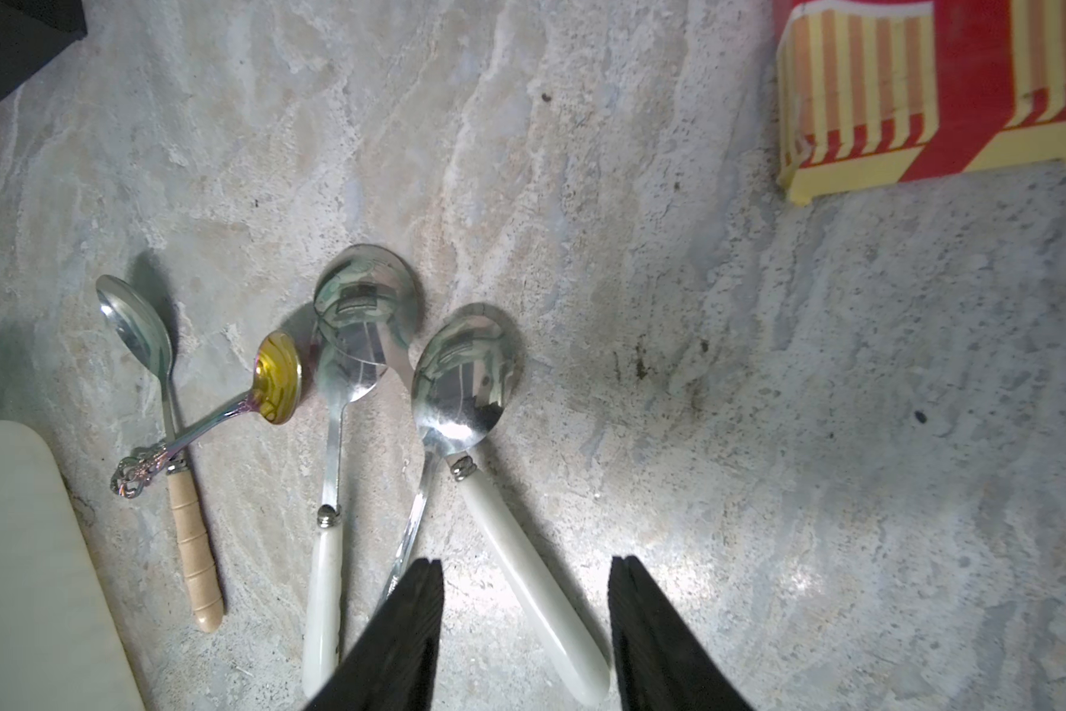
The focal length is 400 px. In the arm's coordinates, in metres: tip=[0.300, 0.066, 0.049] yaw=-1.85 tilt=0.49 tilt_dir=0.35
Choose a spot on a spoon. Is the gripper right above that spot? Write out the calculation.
Spoon: pixel (138, 324)
Going straight down, the gripper lands at: (558, 497)
Offset right in the image ≈ -0.207 m
Offset up in the image ≈ 0.054 m
Image right, in the arm's axes = (cos(yaw), sin(yaw)) = (cos(-1.85), sin(-1.85)) = (-0.276, -0.961)
Image up, in the arm's axes = (-sin(yaw), cos(yaw)) = (0.961, -0.276)
Move = offset right × image right + offset up × image up = -0.207 × (-0.276, -0.961) + 0.054 × (0.961, -0.276) = (0.109, 0.184) m
Goal = tip + move = (0.300, 0.066) + (0.109, 0.184) = (0.409, 0.250) m
Length of the move = √(0.109² + 0.184²) = 0.214 m
Lined up (within 0.02 m)? 0.214 ≥ 0.02, so no
